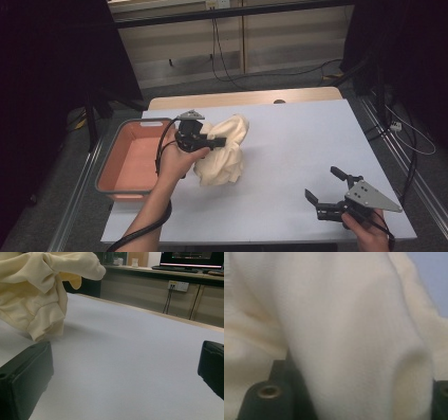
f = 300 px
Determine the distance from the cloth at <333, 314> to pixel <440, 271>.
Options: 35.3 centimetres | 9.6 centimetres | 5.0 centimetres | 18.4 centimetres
35.3 centimetres
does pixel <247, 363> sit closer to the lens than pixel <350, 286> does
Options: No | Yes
No
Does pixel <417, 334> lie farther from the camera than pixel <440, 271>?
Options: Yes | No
No
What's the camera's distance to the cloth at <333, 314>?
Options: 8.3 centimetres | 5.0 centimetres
8.3 centimetres
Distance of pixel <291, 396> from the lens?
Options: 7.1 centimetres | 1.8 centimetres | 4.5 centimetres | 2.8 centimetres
7.1 centimetres
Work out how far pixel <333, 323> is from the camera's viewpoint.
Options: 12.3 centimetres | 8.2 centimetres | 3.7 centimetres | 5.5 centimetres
8.2 centimetres
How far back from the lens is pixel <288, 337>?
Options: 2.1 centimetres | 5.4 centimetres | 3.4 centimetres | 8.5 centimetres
8.5 centimetres
